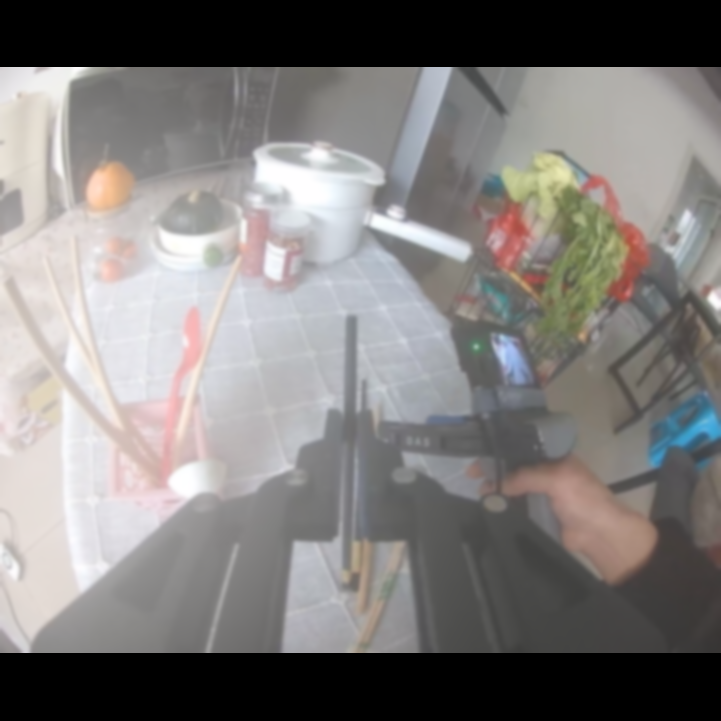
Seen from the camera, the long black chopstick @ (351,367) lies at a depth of 13.5 cm.
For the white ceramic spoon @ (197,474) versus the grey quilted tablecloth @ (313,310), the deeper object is the grey quilted tablecloth.
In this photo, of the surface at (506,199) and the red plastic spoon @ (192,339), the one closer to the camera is the red plastic spoon @ (192,339).
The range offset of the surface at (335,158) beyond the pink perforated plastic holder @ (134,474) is 26.4 cm.
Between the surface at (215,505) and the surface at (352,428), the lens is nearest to the surface at (215,505).
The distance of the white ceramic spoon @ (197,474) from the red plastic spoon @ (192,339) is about 9.6 cm.
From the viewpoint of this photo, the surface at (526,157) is 192.4 cm away.
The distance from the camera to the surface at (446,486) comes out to 30.4 cm.
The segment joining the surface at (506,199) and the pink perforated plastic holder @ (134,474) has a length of 65.9 cm.
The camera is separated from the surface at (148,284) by 37.0 cm.
